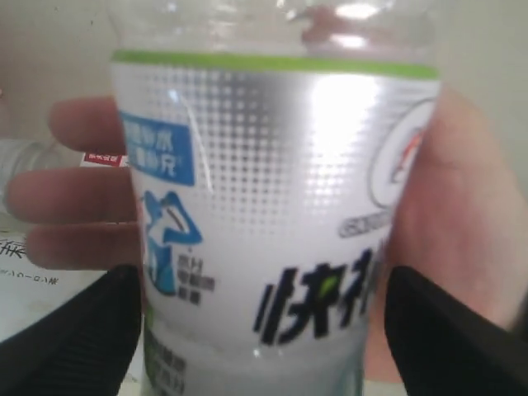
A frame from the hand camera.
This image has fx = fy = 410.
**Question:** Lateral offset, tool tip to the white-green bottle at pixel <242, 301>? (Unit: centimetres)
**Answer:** Maybe 0.4 cm left.

